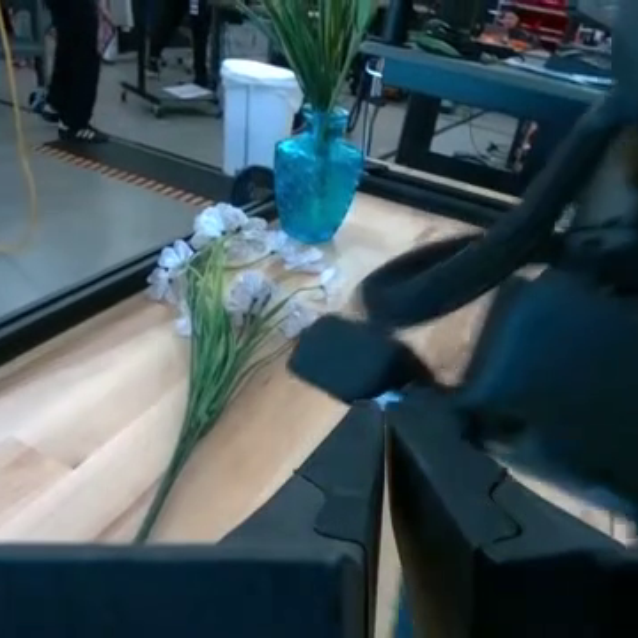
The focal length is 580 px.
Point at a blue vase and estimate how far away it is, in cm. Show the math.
Location: (318, 160)
Endpoints: (275, 176), (360, 176)
Size in pixels = 360 − 275 = 85 px
Real size ≈ 8.3 cm
Depth = focal length × real size ÷ size in pixels = 580 × 8.3 ÷ 85 = 56.6 cm
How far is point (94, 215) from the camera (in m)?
2.66
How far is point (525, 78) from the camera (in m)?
0.98
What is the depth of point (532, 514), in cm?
6.4
